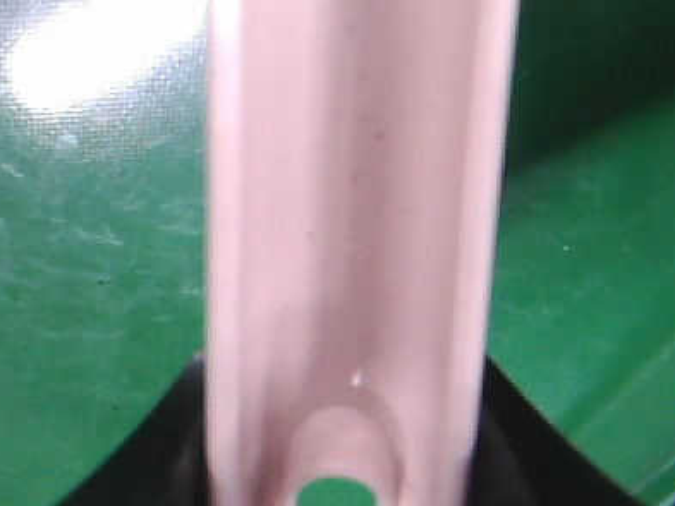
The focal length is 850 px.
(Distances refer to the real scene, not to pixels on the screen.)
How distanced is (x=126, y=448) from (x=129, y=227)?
9.3 centimetres

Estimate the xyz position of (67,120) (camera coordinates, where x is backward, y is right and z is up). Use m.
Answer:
(-0.164, -0.053, 0.026)

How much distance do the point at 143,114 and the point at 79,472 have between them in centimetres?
10.2

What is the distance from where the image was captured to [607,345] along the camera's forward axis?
190 millimetres

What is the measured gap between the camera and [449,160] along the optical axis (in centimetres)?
10.6

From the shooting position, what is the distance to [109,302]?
18.7 cm

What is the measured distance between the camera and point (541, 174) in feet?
0.542

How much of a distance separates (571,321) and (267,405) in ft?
0.341

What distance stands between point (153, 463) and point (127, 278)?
0.340 ft

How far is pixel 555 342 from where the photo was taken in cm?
19.0

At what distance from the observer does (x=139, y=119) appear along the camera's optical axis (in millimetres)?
164

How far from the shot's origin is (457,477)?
0.087 m

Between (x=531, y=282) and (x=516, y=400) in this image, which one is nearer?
(x=516, y=400)

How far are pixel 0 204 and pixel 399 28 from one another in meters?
0.105

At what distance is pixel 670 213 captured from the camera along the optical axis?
169 millimetres

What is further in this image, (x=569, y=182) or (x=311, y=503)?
(x=311, y=503)

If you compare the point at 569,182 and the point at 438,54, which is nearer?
the point at 438,54

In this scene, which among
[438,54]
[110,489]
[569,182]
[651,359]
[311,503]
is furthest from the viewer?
[311,503]

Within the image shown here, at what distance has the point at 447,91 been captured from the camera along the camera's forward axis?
0.105 meters

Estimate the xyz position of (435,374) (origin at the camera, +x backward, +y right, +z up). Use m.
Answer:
(-0.101, 0.012, -0.014)

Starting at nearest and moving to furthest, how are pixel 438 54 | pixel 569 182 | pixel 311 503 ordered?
pixel 438 54
pixel 569 182
pixel 311 503

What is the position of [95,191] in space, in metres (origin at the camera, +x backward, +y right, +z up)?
(-0.172, -0.049, 0.013)

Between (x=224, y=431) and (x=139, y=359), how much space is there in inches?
4.29
